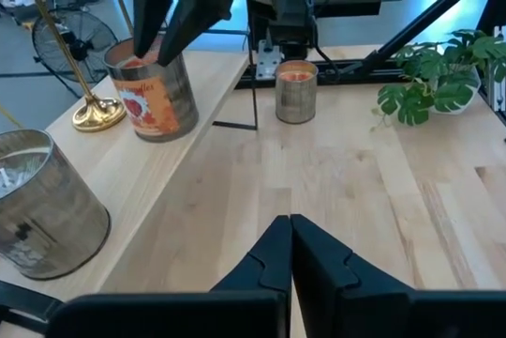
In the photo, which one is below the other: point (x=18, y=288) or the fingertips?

In the photo, point (x=18, y=288) is below the fingertips.

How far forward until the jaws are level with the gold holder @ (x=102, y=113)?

27.4 cm in the pointing direction.

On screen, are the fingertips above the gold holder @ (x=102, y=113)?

No.

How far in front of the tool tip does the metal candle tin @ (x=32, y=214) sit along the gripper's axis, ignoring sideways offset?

Something like 7.6 cm.

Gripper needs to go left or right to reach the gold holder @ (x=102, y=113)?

left

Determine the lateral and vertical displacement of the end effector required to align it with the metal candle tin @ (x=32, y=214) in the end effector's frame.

Move 15.7 cm to the left and 3.7 cm down.

